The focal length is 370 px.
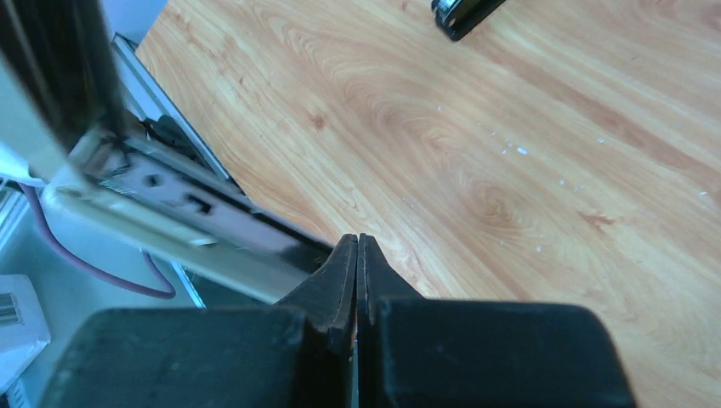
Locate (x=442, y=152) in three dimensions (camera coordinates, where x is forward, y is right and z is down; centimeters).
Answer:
(32.0, 7.5, -4.3)

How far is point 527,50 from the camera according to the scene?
30.1cm

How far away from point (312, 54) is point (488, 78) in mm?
191

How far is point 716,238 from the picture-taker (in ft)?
0.768

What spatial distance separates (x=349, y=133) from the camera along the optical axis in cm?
36.3

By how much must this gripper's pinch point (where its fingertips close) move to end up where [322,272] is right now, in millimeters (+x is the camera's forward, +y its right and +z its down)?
(-47, -4, 2)

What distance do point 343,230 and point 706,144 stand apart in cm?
27.8

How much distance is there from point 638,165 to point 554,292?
108 mm

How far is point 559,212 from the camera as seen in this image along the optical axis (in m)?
0.274

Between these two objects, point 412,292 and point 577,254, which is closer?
point 412,292

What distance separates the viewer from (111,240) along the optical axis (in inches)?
19.69

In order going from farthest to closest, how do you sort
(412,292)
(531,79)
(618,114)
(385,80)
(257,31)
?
(257,31) > (385,80) > (531,79) > (618,114) > (412,292)

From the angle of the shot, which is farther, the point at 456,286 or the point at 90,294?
the point at 90,294

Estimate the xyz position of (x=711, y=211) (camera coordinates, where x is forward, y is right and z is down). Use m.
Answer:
(0.237, 0.232, 0.006)

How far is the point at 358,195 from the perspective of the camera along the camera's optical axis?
0.349 metres

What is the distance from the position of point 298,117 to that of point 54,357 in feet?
1.635

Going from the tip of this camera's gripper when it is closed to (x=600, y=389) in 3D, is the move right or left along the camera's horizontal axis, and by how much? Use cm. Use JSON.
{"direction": "right", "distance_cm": 2.5}

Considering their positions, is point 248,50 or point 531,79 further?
point 248,50

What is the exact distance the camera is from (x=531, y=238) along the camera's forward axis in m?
0.280

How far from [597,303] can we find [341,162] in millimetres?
241

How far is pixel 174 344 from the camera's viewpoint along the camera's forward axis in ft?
0.104

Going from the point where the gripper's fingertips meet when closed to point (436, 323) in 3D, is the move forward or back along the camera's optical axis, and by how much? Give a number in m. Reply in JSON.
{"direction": "back", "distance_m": 0.117}

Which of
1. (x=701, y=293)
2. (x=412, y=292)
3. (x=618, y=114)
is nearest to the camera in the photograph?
(x=412, y=292)

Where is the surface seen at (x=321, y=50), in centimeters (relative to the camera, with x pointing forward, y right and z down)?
(39.3, -3.8, -16.3)

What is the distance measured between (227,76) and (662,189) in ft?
1.470

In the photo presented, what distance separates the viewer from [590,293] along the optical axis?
25.9cm

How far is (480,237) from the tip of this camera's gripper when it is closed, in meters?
0.182
